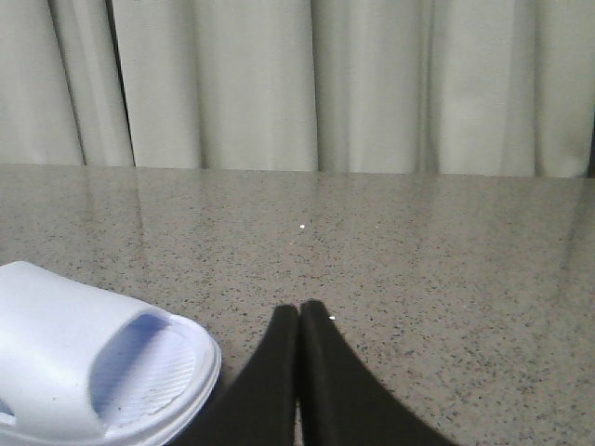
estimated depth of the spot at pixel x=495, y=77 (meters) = 0.587
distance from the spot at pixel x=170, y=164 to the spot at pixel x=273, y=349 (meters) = 0.600
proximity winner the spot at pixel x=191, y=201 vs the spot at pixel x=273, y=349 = spot at pixel x=273, y=349
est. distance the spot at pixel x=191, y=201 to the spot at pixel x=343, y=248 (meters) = 0.205
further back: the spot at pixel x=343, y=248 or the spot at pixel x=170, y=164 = spot at pixel x=170, y=164
